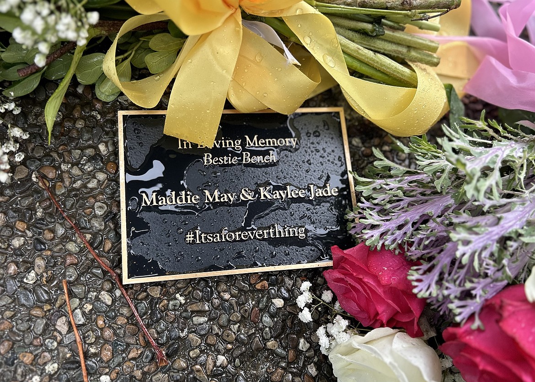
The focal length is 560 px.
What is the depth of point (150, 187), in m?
0.366
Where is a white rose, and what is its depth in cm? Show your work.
Location: (384, 358)
Endpoints: (329, 356), (439, 360)
Apparent span = √((439 - 329)² + (360 - 356)²) = 110 px
Real span ≈ 6.7 cm
Distance from the camera = focal length × real span / apparent span = 560 × 6.7 / 110 = 34.1 cm
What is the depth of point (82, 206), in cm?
36.4
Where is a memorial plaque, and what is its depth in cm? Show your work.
Location: (232, 195)
Endpoints: (122, 211), (350, 177)
Apparent span = √((350 - 122)² + (211 - 177)²) = 231 px
Real span ≈ 15.5 cm
Distance from the camera = focal length × real span / apparent span = 560 × 15.5 / 231 = 37.6 cm
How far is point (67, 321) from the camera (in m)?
0.347
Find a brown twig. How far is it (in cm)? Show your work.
Location: (113, 276)
Endpoints: (40, 175), (168, 363)
Apparent span = √((168 - 40)² + (363 - 175)²) = 227 px
Real span ≈ 14.5 cm
Distance from the camera = focal length × real span / apparent span = 560 × 14.5 / 227 = 35.8 cm
